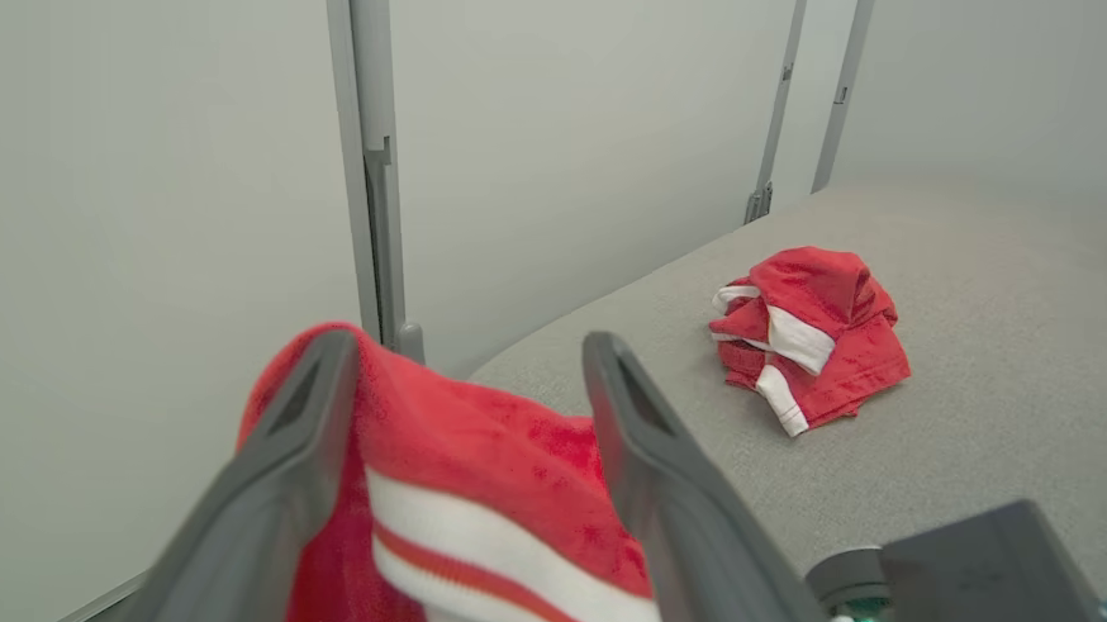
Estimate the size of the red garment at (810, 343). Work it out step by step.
Real size ≈ 13.3 cm
Edges: (759, 265), (856, 412)
Size in pixels = √((856 - 759)² + (412 - 265)²) = 176 px
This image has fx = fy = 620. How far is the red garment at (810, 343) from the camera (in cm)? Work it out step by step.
Depth = focal length · real size / size in pixels = 620 · 13.3 / 176 = 46.9 cm
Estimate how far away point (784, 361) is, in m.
0.463
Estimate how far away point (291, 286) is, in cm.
70.2
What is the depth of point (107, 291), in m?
0.562
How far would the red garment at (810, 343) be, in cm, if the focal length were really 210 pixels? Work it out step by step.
Depth = focal length · real size / size in pixels = 210 · 13.3 / 176 = 15.9 cm
